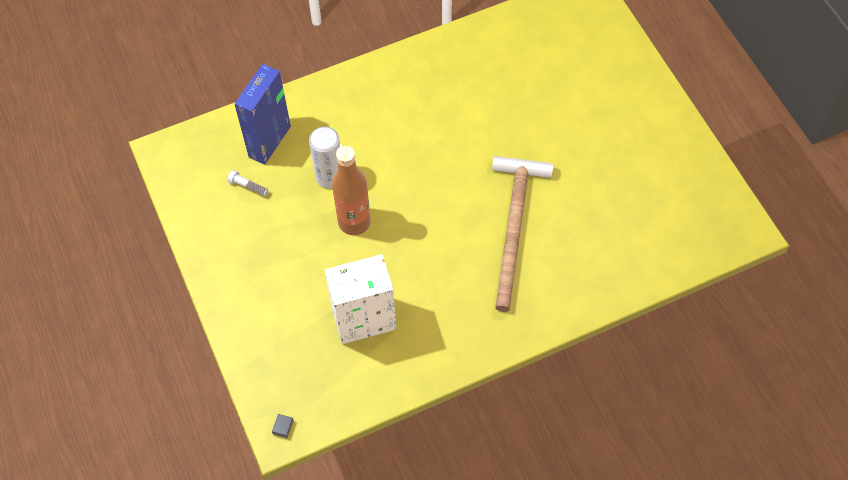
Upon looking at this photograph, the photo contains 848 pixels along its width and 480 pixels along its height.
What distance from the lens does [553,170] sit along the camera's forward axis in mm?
2218

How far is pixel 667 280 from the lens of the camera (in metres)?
2.111

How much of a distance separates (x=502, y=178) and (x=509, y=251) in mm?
166

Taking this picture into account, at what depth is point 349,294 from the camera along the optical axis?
6.314 feet

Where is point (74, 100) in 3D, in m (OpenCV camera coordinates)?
(-0.987, -0.394, 3.387)

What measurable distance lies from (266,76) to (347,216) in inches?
11.20

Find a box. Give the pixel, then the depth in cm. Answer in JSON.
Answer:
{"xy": [361, 298], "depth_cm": 192.4}

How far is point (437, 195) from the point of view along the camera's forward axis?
2196 millimetres

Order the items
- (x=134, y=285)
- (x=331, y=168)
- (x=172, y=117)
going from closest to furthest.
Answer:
(x=331, y=168) → (x=134, y=285) → (x=172, y=117)

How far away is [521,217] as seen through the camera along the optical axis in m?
2.151

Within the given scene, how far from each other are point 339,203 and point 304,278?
0.156 metres

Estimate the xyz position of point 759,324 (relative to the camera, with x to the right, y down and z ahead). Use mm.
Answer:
(852, 215, 3044)

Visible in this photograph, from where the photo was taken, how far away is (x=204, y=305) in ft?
6.885

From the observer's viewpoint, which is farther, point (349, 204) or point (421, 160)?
point (421, 160)

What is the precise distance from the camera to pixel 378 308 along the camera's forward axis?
1.976 m

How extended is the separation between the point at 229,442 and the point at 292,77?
3.551ft

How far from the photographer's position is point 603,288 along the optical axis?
6.906ft

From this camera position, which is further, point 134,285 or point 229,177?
point 134,285

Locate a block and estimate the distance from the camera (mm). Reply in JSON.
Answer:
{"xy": [282, 426], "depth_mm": 1978}
